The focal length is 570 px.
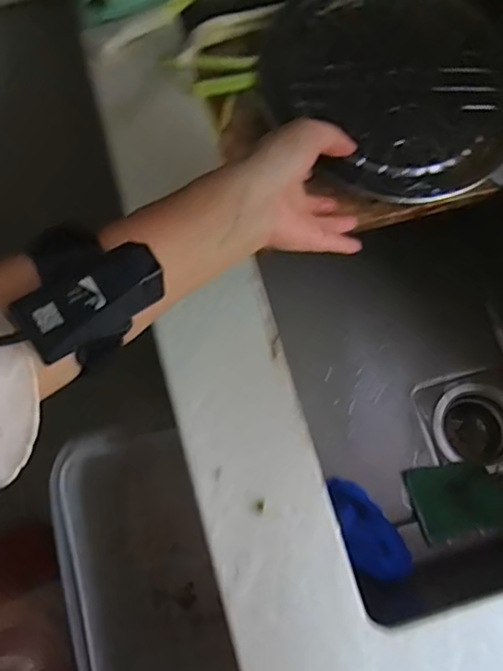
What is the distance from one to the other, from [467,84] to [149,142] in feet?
1.107

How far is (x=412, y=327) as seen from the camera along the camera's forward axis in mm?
707

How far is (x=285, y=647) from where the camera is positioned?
1.277 ft

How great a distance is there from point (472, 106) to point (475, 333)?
10.26 inches

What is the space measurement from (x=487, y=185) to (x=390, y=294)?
0.185 metres

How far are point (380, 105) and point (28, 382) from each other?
45.8 centimetres

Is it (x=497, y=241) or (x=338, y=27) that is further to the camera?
(x=497, y=241)

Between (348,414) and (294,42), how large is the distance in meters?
0.408

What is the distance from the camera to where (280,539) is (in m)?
0.410

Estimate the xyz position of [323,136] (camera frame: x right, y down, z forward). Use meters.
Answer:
(0.047, -0.130, 0.376)

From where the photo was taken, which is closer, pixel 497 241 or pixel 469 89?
pixel 469 89

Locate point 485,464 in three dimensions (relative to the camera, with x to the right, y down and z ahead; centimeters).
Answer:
(27.3, 15.0, 66.2)

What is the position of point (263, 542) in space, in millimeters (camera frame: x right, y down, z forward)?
(8, 151, 411)

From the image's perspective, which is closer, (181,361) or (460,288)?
(181,361)

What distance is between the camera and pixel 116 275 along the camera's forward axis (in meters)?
0.265

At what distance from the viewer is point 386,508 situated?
2.064 ft

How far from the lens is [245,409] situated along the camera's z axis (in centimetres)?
44.3

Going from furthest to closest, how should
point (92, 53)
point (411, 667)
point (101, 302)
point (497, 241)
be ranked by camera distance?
point (497, 241) → point (92, 53) → point (411, 667) → point (101, 302)

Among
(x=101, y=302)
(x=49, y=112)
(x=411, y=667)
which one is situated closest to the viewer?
(x=101, y=302)

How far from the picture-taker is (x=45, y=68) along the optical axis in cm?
72.1

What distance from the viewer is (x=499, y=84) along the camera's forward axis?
0.599 metres

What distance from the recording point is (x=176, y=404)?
0.437 m

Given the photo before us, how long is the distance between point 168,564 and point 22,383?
1.669 ft
